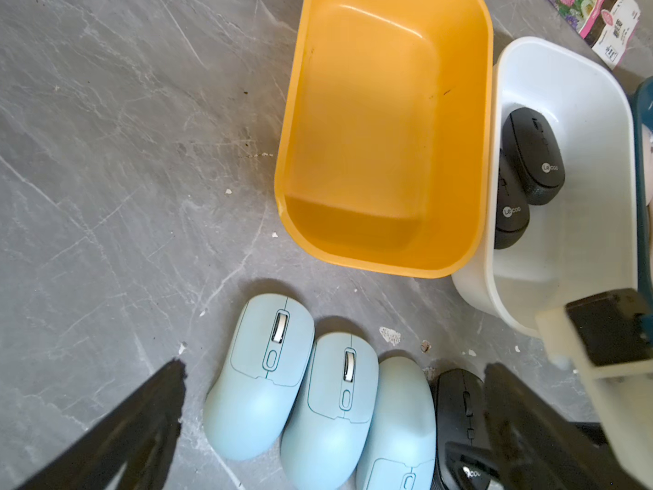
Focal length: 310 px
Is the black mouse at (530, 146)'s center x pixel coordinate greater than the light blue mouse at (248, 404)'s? yes
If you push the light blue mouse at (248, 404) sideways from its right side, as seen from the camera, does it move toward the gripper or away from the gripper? away from the gripper
